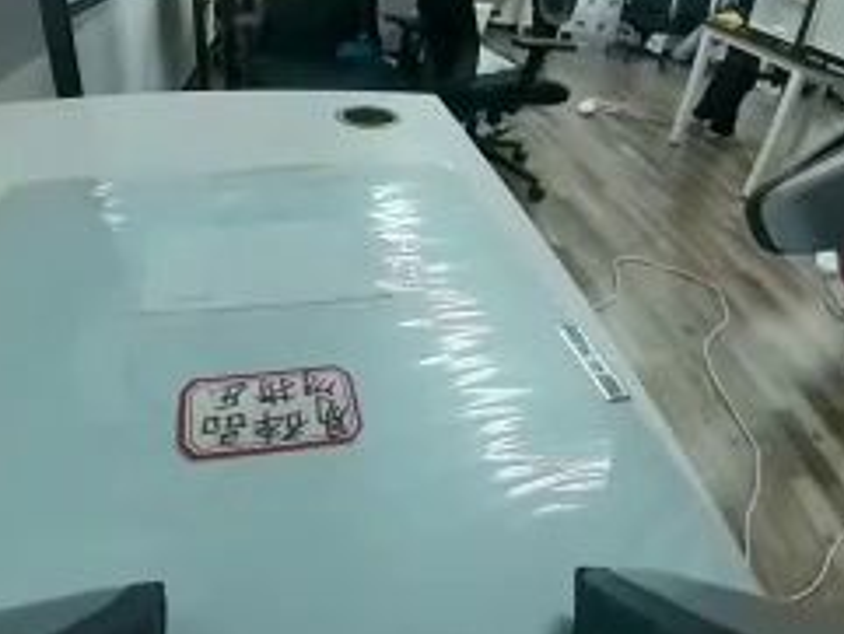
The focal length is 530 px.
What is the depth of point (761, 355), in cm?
137.5
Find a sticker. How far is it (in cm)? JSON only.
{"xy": [274, 415], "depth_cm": 21.2}
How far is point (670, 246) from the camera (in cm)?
178.6
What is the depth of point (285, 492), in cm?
18.5
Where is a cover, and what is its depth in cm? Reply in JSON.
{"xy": [295, 288], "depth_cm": 28.0}
